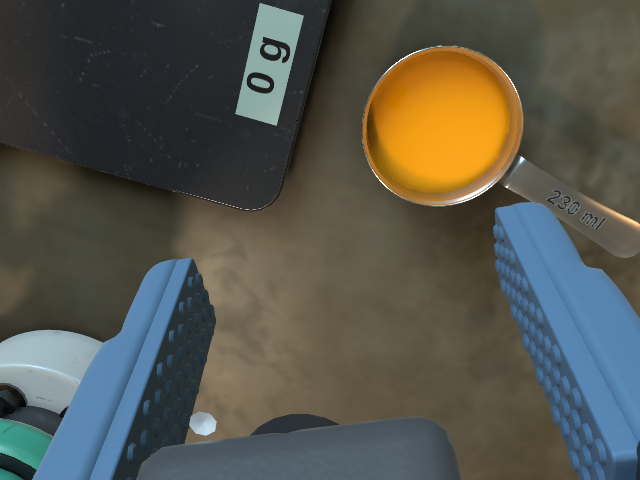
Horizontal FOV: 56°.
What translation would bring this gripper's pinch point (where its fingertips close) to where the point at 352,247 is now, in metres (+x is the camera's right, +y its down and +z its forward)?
(0.015, -0.001, 0.250)

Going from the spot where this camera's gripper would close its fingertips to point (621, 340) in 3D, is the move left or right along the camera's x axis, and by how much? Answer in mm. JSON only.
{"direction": "right", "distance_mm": 35}

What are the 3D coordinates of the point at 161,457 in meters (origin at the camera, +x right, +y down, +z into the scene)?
(-0.013, 0.017, 0.048)

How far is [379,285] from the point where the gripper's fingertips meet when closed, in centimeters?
26.1

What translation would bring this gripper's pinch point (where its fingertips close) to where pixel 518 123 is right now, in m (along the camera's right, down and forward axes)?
(0.093, -0.064, 0.170)

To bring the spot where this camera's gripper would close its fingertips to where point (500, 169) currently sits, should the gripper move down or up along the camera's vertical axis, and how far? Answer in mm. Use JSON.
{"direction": "up", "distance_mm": 42}

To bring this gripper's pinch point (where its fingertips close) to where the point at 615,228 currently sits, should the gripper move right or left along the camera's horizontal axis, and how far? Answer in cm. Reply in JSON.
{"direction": "right", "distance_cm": 14.8}

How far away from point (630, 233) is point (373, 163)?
13.9 cm

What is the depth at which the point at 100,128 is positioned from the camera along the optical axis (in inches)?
13.54

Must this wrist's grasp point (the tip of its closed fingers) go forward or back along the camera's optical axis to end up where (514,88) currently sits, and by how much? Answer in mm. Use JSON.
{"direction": "forward", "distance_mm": 162}

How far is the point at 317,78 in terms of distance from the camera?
1.130 ft

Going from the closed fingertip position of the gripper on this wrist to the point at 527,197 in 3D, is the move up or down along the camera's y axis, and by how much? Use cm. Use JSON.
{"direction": "up", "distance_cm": 2.8}

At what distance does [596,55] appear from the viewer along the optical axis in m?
0.331

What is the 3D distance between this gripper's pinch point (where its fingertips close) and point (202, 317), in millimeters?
32

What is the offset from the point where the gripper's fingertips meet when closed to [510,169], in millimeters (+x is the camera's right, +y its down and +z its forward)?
(92, -42, 179)

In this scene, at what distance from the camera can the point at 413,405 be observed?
41.5cm

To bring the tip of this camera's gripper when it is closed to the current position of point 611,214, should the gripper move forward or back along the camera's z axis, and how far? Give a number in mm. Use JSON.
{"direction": "forward", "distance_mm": 181}

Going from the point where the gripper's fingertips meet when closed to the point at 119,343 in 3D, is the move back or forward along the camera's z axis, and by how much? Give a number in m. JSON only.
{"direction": "back", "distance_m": 0.023}
